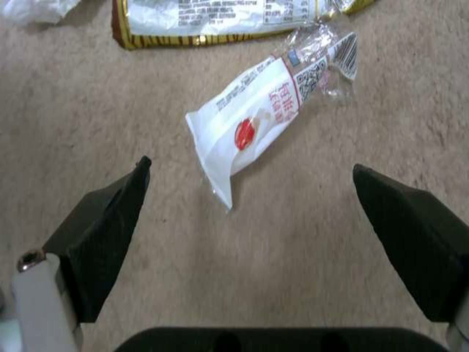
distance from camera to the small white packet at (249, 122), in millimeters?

approximately 131 millimeters

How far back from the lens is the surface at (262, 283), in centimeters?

approximately 13.5 centimeters

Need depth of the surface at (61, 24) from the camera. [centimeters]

approximately 17.8 centimeters

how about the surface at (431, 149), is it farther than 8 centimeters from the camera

yes

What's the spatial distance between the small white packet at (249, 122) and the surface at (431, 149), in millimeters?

approximately 113 millimeters

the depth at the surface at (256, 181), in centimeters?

approximately 14.7 centimeters

